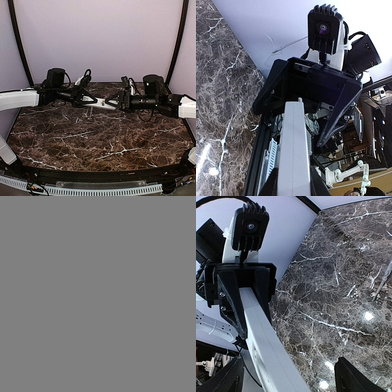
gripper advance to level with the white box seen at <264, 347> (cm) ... 0.6
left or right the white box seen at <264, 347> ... left
